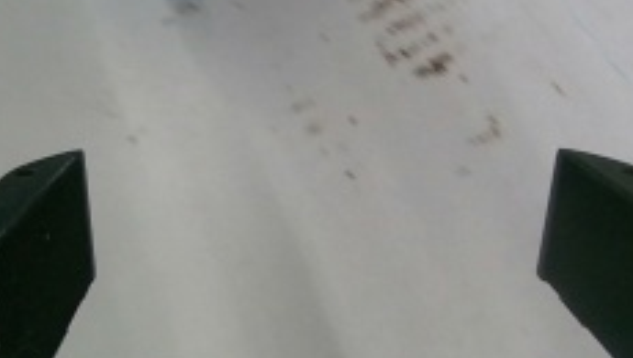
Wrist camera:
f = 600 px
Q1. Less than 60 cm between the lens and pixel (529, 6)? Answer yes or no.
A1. yes

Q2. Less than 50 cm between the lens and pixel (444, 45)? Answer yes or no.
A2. yes

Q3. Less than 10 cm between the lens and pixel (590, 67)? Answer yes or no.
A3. no

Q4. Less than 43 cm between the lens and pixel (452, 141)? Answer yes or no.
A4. yes

